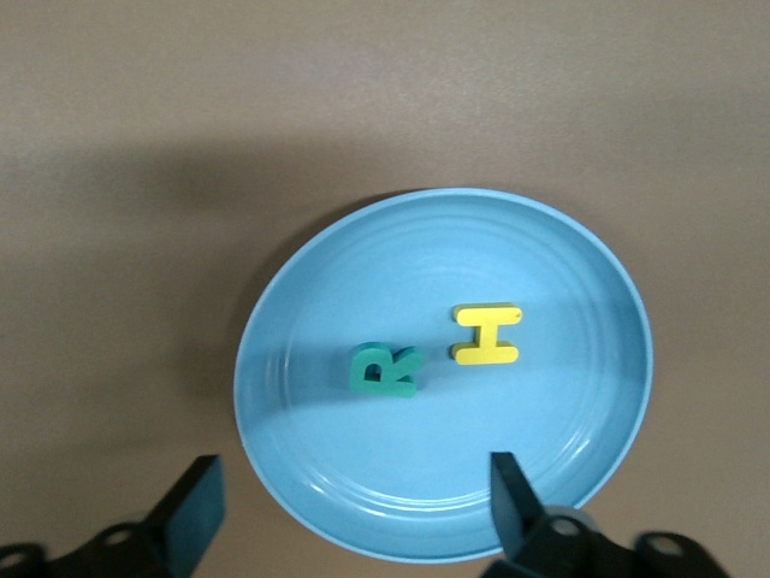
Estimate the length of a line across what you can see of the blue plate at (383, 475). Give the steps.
True size ~ 19.3 cm
Edges: (257, 474), (624, 272)
Size in the image = sqrt((624 - 257)**2 + (474 - 272)**2) = 419 px
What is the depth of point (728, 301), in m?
0.242
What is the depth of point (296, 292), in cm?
20.9
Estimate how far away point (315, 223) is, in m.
0.214
